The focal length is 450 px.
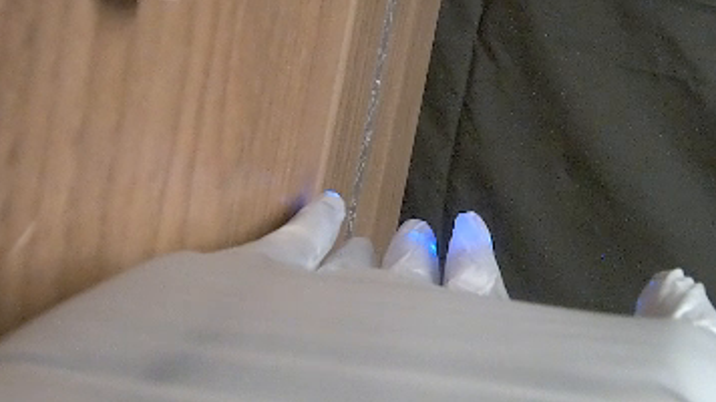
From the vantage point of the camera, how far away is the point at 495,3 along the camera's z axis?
543 millimetres

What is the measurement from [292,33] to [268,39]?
0.062 ft

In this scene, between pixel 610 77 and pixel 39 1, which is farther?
pixel 610 77

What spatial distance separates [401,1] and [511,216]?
30.1cm

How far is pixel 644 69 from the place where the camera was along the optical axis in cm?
50.6

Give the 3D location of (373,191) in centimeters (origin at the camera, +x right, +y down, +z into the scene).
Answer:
(1.5, -0.7, 36.4)

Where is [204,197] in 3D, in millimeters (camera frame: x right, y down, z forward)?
(-41, -1, 136)

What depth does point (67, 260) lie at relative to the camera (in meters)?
0.096

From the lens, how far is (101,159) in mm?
99

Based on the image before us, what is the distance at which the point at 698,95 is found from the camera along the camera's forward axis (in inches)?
19.37

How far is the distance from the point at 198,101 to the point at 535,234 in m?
0.485

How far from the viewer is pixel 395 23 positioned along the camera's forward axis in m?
0.327

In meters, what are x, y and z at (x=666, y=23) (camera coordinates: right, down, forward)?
(0.386, -0.207, 0.502)

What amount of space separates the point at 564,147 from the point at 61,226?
534 millimetres

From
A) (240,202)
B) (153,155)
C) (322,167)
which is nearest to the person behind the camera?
(153,155)

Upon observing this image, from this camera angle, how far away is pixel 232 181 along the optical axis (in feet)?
0.488

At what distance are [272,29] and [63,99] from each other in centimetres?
7.8

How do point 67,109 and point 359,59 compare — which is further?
point 359,59

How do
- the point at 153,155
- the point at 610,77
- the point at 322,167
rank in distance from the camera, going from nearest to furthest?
the point at 153,155 < the point at 322,167 < the point at 610,77

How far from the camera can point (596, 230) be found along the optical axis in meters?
0.512

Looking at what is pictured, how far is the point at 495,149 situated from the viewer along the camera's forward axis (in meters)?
0.539

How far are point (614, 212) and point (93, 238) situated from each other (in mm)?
551

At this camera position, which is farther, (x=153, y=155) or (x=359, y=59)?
(x=359, y=59)
